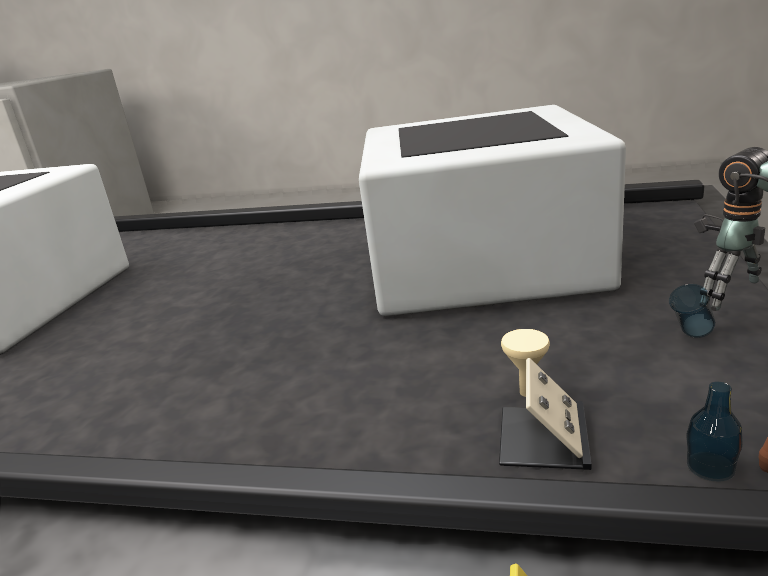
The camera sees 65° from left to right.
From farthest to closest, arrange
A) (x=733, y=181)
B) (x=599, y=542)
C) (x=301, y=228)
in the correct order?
(x=301, y=228), (x=733, y=181), (x=599, y=542)

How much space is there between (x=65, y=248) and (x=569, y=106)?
4.662m

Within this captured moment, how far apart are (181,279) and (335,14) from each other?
4340mm

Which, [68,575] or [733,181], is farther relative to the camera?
[733,181]

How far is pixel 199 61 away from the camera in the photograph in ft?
19.100

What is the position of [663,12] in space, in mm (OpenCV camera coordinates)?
(2244, -2212, 4850)

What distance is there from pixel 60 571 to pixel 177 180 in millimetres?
6052

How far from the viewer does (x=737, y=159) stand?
1051 mm

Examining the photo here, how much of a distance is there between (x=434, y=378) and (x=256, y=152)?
5.382 metres

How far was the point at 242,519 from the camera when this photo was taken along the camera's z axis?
2.903 feet

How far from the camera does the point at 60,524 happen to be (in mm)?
924

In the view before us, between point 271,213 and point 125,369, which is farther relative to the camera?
point 271,213

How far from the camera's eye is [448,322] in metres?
1.324

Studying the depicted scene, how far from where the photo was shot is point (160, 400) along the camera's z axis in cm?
118.2

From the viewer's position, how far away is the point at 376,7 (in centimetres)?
528.3

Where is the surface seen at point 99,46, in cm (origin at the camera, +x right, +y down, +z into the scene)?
(-281.2, -238.7, 596.9)

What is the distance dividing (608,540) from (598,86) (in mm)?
5106

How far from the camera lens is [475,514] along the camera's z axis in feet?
2.536

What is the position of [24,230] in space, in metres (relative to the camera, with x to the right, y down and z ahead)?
(-0.905, -0.145, 1.521)

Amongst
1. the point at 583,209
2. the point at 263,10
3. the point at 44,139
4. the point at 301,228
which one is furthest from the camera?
the point at 263,10

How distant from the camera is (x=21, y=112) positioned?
4.430m

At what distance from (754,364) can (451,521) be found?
0.633 metres

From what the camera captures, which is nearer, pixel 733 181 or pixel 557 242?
pixel 733 181
